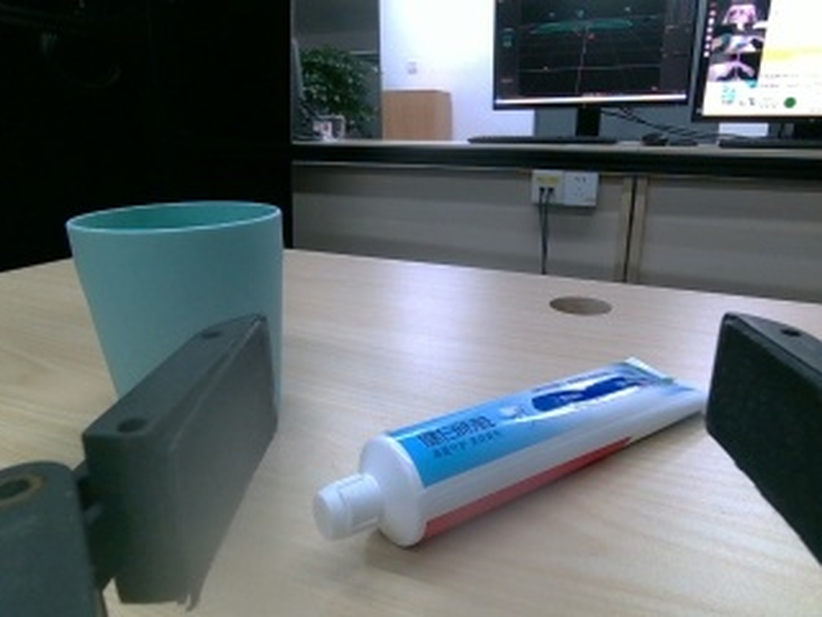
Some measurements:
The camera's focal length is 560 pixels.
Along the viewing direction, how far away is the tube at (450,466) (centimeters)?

It's roughly 18.5 cm from the lens.

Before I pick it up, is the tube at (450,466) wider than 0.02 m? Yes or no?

yes

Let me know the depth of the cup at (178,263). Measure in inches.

That's 8.3 in.

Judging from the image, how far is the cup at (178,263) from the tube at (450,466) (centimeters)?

~12.6 cm

